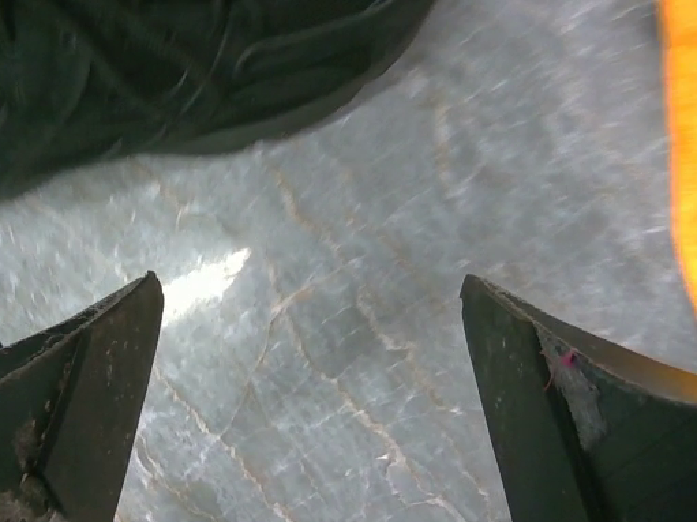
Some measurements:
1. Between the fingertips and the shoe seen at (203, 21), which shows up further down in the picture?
The fingertips are further down in the picture.
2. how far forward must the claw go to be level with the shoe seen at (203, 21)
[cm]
Looks like 8.1 cm.
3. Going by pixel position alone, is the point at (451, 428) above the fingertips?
No.
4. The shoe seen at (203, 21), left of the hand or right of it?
Should be left.
